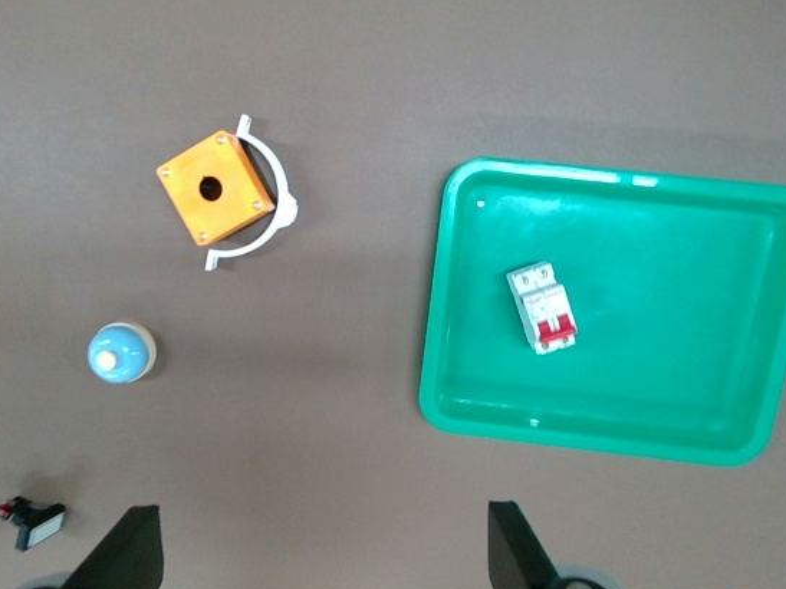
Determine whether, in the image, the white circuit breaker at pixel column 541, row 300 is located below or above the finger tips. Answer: In the image, the white circuit breaker at pixel column 541, row 300 is above the finger tips.
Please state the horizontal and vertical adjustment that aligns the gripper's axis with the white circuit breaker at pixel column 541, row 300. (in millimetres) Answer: It's 169 mm right and 32 mm up.
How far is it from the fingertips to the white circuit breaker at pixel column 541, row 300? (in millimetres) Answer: Estimated at 363 mm.
